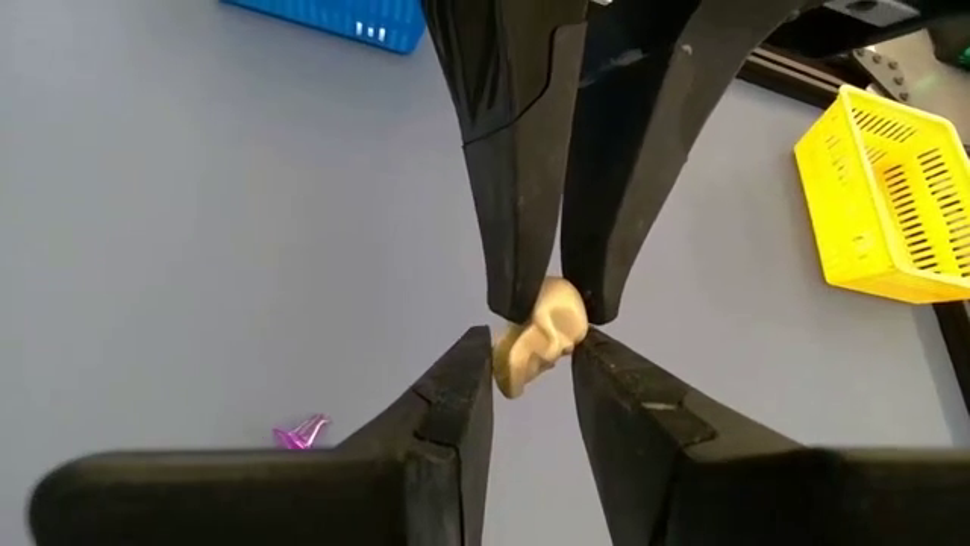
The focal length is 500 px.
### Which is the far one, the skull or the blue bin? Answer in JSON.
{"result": "blue bin"}

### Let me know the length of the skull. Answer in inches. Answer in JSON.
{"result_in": 1.0}

